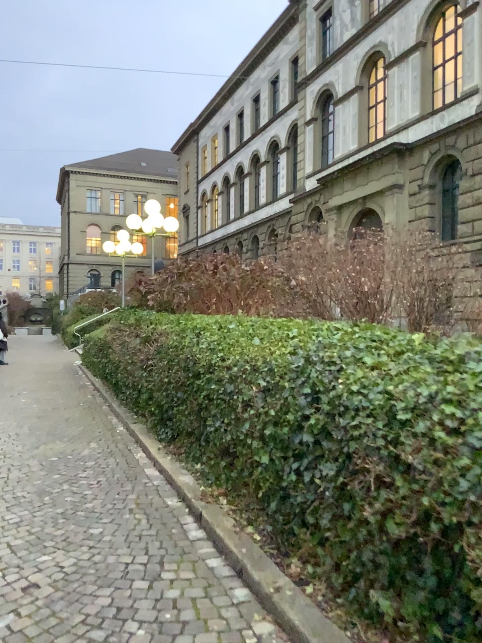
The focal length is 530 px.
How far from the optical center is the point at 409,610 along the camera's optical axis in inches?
82.0

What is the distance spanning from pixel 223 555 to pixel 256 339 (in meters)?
1.72

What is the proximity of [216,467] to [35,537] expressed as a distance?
54.5 inches

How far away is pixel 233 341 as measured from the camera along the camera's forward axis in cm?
464

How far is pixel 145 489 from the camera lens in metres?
4.36

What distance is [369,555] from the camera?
2.38 meters

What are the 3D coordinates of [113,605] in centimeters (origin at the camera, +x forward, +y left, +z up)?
(266, 64, -145)

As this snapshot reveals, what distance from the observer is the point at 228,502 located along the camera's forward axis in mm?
3783

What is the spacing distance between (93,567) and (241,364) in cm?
173

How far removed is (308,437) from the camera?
299 cm

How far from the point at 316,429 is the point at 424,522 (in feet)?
3.13

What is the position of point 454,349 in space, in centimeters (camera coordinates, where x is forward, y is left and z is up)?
(268, -108, -17)

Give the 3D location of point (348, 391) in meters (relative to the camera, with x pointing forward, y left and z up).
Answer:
(2.77, -0.57, -0.40)

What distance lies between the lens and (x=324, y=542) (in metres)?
2.69

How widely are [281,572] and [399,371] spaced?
124cm

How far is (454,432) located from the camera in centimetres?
214

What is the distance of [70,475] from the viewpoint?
4738mm

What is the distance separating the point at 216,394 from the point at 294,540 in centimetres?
159
